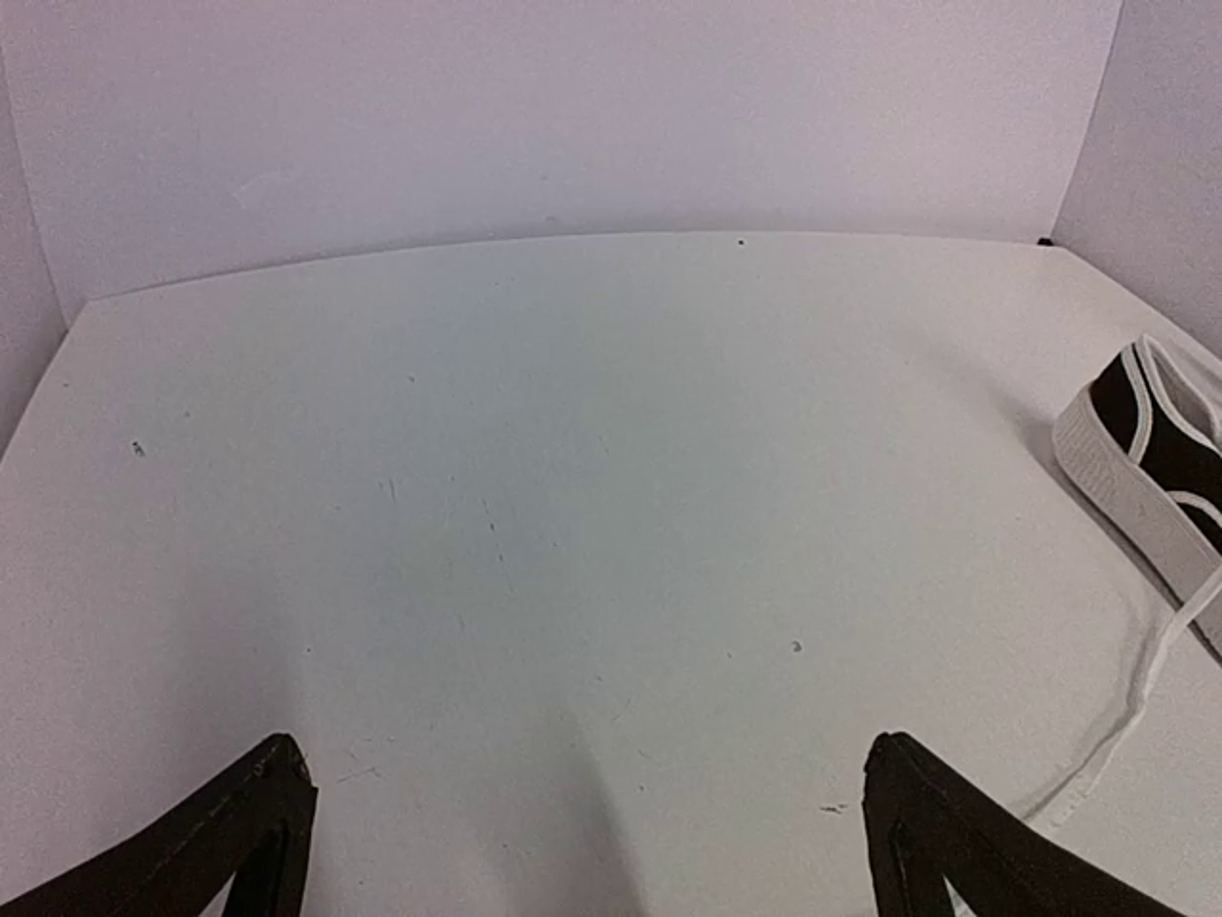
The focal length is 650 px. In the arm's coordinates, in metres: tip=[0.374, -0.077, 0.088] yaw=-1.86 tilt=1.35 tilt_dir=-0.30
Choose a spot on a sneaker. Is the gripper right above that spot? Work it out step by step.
Sneaker: at (1138, 434)
Going straight down, the gripper lands at: (563, 900)
Offset right in the picture ≈ 0.294 m
Offset up in the picture ≈ 0.172 m
Picture right, in the arm's axes = (cos(yaw), sin(yaw)) = (cos(-1.86), sin(-1.86)) = (-0.285, -0.958)
Picture up, in the arm's axes = (-sin(yaw), cos(yaw)) = (0.958, -0.285)
Move = offset right × picture right + offset up × picture up = 0.294 × (-0.285, -0.958) + 0.172 × (0.958, -0.285) = (0.081, -0.331) m
New position = tip + move = (0.374, -0.077) + (0.081, -0.331) = (0.455, -0.408) m
Length of the move = √(0.081² + (-0.331)²) = 0.341 m
Lined up (within 0.02 m)? 0.341 ≥ 0.02, so no
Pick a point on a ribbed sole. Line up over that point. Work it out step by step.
Ribbed sole: at (1127, 495)
Going straight down, the gripper lands at: (563, 900)
Offset right in the picture ≈ 0.292 m
Offset up in the picture ≈ 0.156 m
Picture right, in the arm's axes = (cos(yaw), sin(yaw)) = (cos(-1.86), sin(-1.86)) = (-0.285, -0.958)
Picture up, in the arm's axes = (-sin(yaw), cos(yaw)) = (0.958, -0.285)
Move = offset right × picture right + offset up × picture up = 0.292 × (-0.285, -0.958) + 0.156 × (0.958, -0.285) = (0.066, -0.324) m
New position = tip + move = (0.374, -0.077) + (0.066, -0.324) = (0.440, -0.401) m
Length of the move = √(0.066² + (-0.324)²) = 0.331 m
Lined up already (within 0.02 m)? 0.331 ≥ 0.02, so no
